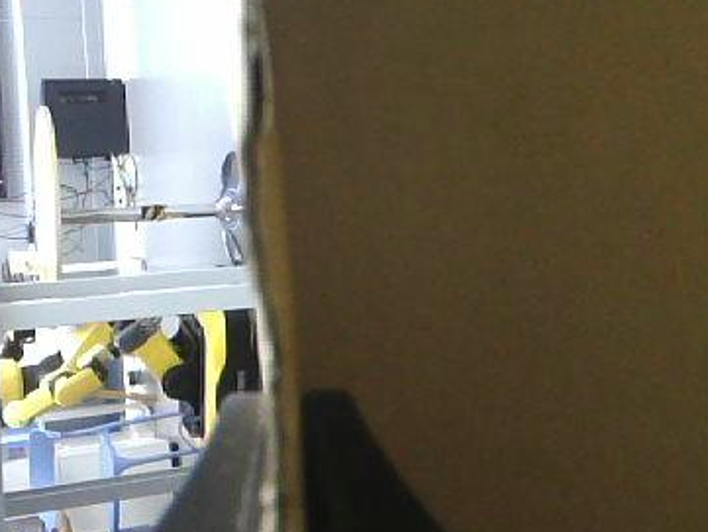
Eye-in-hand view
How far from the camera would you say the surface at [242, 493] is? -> About 3.6 inches.
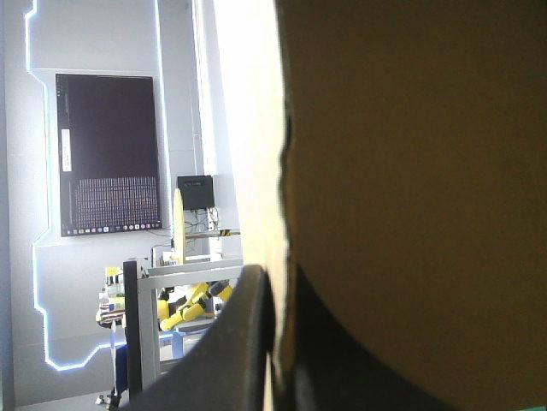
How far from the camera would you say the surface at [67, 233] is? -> About 143.4 inches.
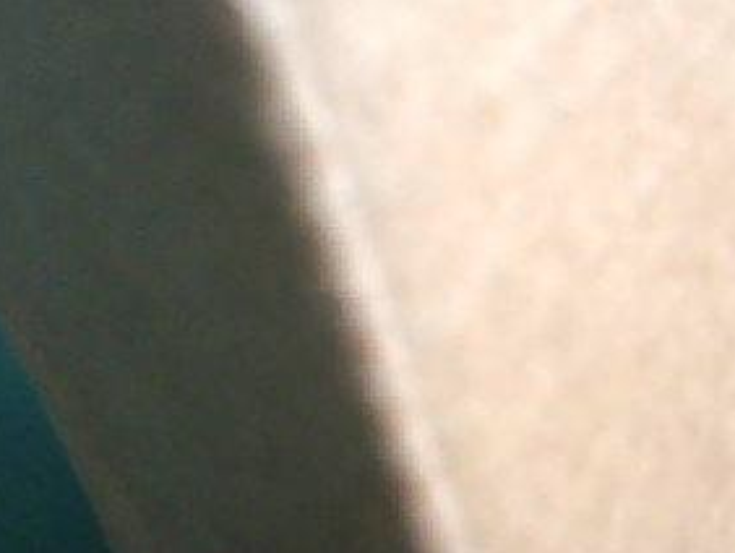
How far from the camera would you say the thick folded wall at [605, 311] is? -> About 2.9 inches.
